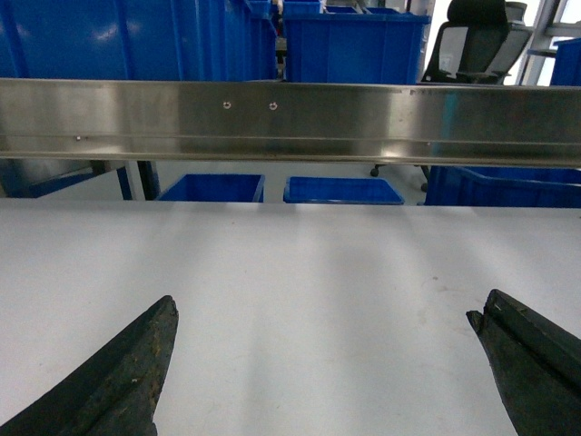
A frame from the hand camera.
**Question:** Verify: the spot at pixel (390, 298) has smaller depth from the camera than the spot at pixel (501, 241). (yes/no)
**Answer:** yes

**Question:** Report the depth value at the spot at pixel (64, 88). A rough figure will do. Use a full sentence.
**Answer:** Seen from the camera, the spot at pixel (64, 88) lies at a depth of 44 cm.

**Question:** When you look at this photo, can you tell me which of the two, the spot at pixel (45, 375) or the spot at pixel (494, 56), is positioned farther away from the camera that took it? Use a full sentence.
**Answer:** Of the spot at pixel (45, 375) and the spot at pixel (494, 56), the one sitting further away is the spot at pixel (494, 56).

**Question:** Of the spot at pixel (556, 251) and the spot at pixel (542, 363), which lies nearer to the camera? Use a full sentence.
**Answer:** Measured from the camera, the closer of the spot at pixel (556, 251) and the spot at pixel (542, 363) is the spot at pixel (542, 363).

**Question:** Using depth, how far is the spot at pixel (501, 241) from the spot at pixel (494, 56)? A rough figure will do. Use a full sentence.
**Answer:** A straight line from the spot at pixel (501, 241) to the spot at pixel (494, 56) would be 204 cm long.

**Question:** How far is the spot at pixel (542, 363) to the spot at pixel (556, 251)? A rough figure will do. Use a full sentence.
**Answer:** Measured in 3D, the distance from the spot at pixel (542, 363) to the spot at pixel (556, 251) is 49 cm.

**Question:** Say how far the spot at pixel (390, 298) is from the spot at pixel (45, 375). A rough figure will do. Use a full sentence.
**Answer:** The actual distance between the spot at pixel (390, 298) and the spot at pixel (45, 375) is close to 32 cm.

